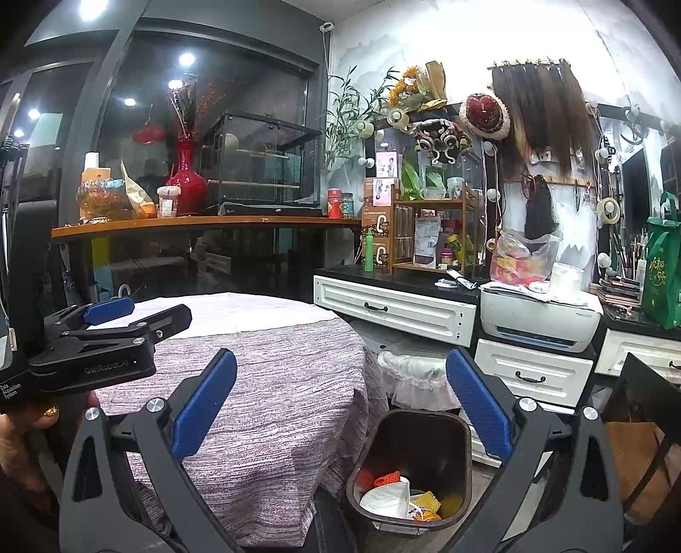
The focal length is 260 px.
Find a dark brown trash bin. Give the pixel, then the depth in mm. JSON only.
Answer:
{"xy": [419, 430], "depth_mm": 507}

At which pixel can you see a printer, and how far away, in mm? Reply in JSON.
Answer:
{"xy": [541, 315], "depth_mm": 573}

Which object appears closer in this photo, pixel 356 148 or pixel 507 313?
pixel 507 313

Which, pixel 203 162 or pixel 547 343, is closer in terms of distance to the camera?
pixel 547 343

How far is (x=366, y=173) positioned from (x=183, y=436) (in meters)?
1.56

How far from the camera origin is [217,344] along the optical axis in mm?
478

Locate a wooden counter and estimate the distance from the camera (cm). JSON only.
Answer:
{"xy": [192, 223], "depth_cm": 83.5}

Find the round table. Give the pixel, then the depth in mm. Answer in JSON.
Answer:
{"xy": [273, 383], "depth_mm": 358}

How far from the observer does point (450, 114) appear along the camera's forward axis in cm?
102.7

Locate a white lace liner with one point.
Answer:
(413, 374)

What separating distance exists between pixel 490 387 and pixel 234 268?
2.13 metres

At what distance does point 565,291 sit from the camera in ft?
1.75

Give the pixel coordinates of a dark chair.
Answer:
[650,391]

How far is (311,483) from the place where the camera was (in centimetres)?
24.1

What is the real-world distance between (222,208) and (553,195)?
55.52 inches

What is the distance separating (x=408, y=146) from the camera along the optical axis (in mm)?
1228

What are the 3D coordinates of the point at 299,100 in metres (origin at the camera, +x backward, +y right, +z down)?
(-1.702, -0.322, -1.372)

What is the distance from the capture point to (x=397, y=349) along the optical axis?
1.05 meters

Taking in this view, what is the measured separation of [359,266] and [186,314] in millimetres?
1261

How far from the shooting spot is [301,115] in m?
1.73

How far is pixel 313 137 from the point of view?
140.1 centimetres

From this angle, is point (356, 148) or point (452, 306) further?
point (356, 148)

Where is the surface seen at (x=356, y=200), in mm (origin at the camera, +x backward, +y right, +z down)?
(-1510, 92, -441)
